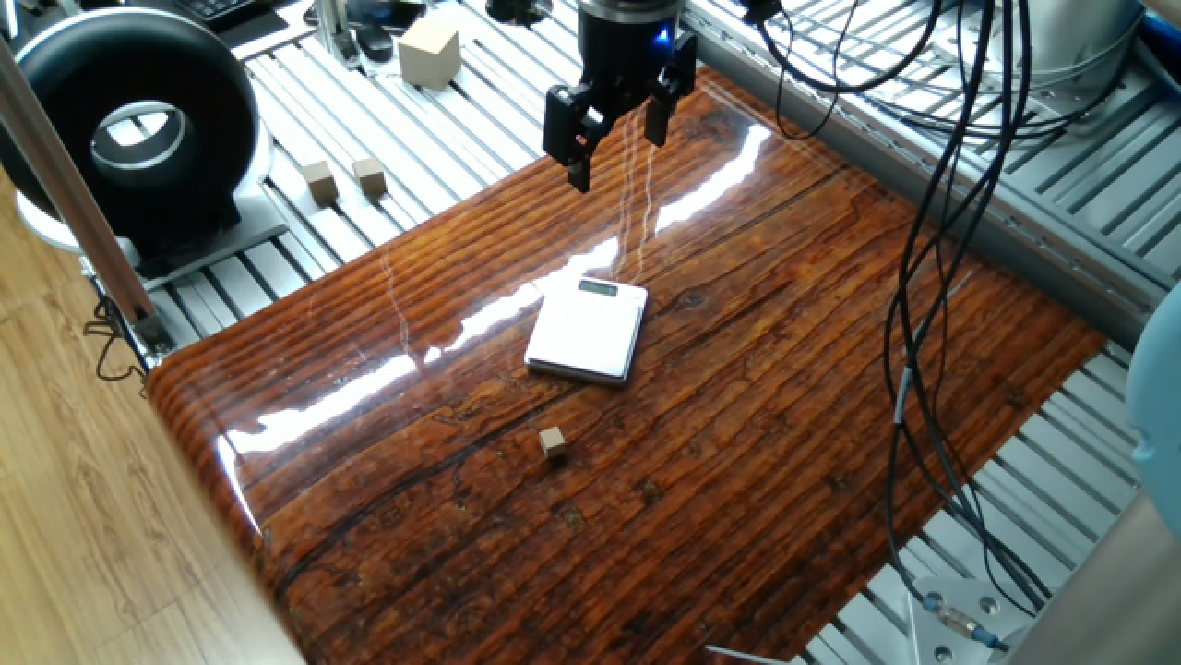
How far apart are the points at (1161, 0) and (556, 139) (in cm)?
41.6
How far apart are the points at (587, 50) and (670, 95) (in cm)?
10.7
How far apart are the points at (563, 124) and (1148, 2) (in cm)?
38.2
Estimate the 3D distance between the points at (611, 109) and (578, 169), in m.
0.06
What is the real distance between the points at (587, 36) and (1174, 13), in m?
0.37
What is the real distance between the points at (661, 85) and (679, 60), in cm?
3.4
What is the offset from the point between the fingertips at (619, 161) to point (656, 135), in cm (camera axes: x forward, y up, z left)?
1.1, 2.5, -3.3
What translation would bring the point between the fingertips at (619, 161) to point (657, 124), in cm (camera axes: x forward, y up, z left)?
0.1, 3.2, -3.4
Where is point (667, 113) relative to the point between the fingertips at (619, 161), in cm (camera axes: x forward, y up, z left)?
-1.4, 3.8, -4.0
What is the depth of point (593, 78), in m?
0.64
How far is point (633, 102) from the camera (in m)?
0.69
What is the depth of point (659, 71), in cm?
68.4
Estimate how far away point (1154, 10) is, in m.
0.37
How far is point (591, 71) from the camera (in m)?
0.64
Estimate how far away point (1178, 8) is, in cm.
34.9
